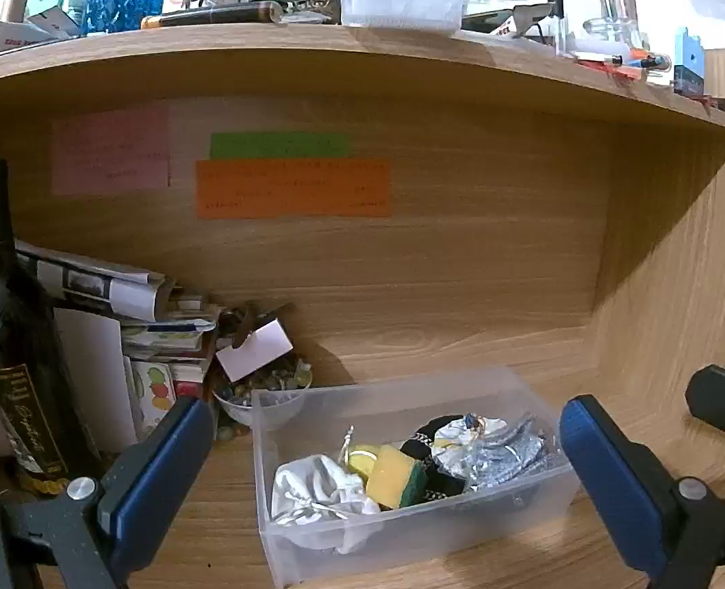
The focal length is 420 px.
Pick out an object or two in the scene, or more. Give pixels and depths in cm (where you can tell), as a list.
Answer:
- small bowl [263, 389]: 36.3 cm
- white cloth pouch [320, 488]: 26.7 cm
- yellow-green sponge [398, 477]: 25.2 cm
- shelf [320, 44]: 19.0 cm
- clear plastic bin [320, 548]
- dark wine bottle [11, 336]

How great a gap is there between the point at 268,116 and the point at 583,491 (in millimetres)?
482

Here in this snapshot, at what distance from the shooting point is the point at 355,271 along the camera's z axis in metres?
0.468

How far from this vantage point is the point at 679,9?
1.038 feet

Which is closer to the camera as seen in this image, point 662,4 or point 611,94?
point 611,94

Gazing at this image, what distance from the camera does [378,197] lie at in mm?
445

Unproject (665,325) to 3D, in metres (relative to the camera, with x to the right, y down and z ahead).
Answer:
(0.364, 0.041, 0.408)

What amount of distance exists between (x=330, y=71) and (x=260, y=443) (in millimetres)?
272

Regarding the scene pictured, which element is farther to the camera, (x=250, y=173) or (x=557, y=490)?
(x=250, y=173)

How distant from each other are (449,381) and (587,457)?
1.043ft

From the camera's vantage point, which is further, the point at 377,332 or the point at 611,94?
the point at 377,332

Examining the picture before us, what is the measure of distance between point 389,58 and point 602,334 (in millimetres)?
497

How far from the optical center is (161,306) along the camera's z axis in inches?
14.12

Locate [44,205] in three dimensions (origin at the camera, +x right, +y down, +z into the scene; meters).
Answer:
(-0.358, -0.094, 0.363)

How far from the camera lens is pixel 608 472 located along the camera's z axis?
7.6 centimetres

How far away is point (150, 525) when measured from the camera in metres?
0.069

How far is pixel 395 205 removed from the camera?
452 mm

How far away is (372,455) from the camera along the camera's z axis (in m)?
0.329
